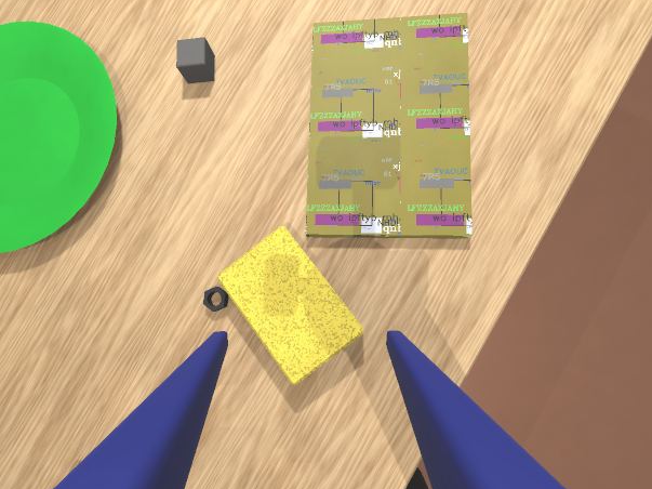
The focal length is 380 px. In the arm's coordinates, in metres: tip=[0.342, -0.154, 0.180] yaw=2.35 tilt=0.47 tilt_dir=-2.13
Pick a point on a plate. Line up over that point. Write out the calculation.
Plate: at (10, 136)
Going straight down, the gripper lands at: (329, 326)
Error right in the image ≈ -0.328 m
Error up in the image ≈ 0.193 m
Image right, in the arm's axes = (cos(yaw), sin(yaw)) = (cos(2.35), sin(2.35)) = (-0.703, 0.711)
Image up, in the arm's axes = (-sin(yaw), cos(yaw)) = (-0.711, -0.703)
Move = error right × image right + error up × image up = -0.328 × (-0.703, 0.711) + 0.193 × (-0.711, -0.703) = (0.093, -0.369) m
Goal = tip + move = (0.342, -0.154) + (0.093, -0.369) = (0.435, -0.523) m
Distance to move = √(0.093² + (-0.369)²) = 0.381 m
Lined up already (within 0.02 m)? 0.381 ≥ 0.02, so no
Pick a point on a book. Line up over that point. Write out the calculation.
Book: at (389, 129)
Going straight down, the gripper lands at: (329, 326)
Error right in the image ≈ 0.055 m
Error up in the image ≈ 0.169 m
Image right, in the arm's axes = (cos(yaw), sin(yaw)) = (cos(2.35), sin(2.35)) = (-0.703, 0.711)
Image up, in the arm's axes = (-sin(yaw), cos(yaw)) = (-0.711, -0.703)
Move = error right × image right + error up × image up = 0.055 × (-0.703, 0.711) + 0.169 × (-0.711, -0.703) = (-0.159, -0.080) m
Goal = tip + move = (0.342, -0.154) + (-0.159, -0.080) = (0.183, -0.234) m
Distance to move = √((-0.159)² + (-0.080)²) = 0.178 m
Lined up already (within 0.02 m)? 0.178 ≥ 0.02, so no
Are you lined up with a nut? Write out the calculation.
Nut: at (209, 299)
Going straight down, the gripper lands at: (329, 326)
Error right in the image ≈ -0.108 m
Error up in the image ≈ 0.023 m
Image right, in the arm's axes = (cos(yaw), sin(yaw)) = (cos(2.35), sin(2.35)) = (-0.703, 0.711)
Image up, in the arm's axes = (-sin(yaw), cos(yaw)) = (-0.711, -0.703)
Move = error right × image right + error up × image up = -0.108 × (-0.703, 0.711) + 0.023 × (-0.711, -0.703) = (0.060, -0.093) m
Goal = tip + move = (0.342, -0.154) + (0.060, -0.093) = (0.402, -0.247) m
Distance to move = √(0.060² + (-0.093)²) = 0.111 m
Lined up (within 0.02 m)? 0.111 ≥ 0.02, so no
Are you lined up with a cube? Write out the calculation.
Cube: at (196, 60)
Going straight down, the gripper lands at: (329, 326)
Error right in the image ≈ -0.118 m
Error up in the image ≈ 0.242 m
Image right, in the arm's axes = (cos(yaw), sin(yaw)) = (cos(2.35), sin(2.35)) = (-0.703, 0.711)
Image up, in the arm's axes = (-sin(yaw), cos(yaw)) = (-0.711, -0.703)
Move = error right × image right + error up × image up = -0.118 × (-0.703, 0.711) + 0.242 × (-0.711, -0.703) = (-0.089, -0.254) m
Goal = tip + move = (0.342, -0.154) + (-0.089, -0.254) = (0.253, -0.408) m
Distance to move = √((-0.089)² + (-0.254)²) = 0.269 m
Lined up (within 0.02 m)? 0.269 ≥ 0.02, so no
